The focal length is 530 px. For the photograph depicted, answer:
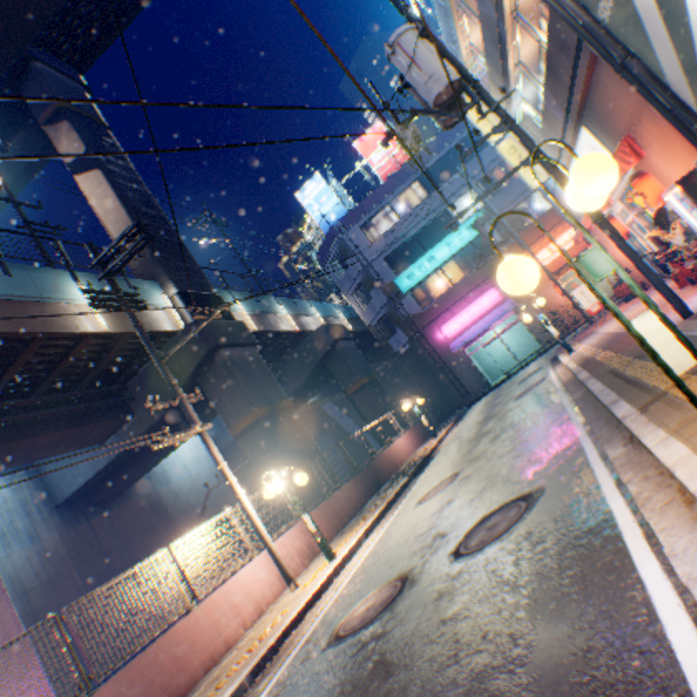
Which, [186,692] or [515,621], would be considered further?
[186,692]

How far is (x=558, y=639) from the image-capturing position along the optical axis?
3.73 m

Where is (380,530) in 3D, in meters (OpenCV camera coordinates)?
(0.78, 4.22, 13.22)

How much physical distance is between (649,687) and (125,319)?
18446mm

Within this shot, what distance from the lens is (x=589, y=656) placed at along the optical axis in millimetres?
3336

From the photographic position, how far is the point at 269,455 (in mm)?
20418

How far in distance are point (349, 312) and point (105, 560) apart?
25667mm

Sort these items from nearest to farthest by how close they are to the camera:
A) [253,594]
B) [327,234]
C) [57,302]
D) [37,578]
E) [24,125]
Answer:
1. [253,594]
2. [57,302]
3. [37,578]
4. [24,125]
5. [327,234]

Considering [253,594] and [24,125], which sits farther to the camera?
[24,125]

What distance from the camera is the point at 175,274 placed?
2193 centimetres

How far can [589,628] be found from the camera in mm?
3589

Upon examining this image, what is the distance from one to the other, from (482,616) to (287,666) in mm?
4119

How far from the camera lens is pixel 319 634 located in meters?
8.23

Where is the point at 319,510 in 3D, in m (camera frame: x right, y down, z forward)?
(-0.86, 4.66, 16.39)

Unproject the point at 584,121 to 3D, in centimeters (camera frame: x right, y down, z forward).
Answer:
(690, -666, 1476)

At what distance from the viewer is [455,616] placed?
17.4ft

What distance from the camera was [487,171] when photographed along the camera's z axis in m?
34.7

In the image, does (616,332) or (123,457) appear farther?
(123,457)

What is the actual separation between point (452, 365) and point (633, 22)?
28.7 meters

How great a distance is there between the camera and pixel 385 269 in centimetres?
3731

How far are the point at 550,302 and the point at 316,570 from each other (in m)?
26.7

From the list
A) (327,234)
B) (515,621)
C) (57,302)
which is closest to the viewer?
(515,621)

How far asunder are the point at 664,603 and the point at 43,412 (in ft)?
60.4
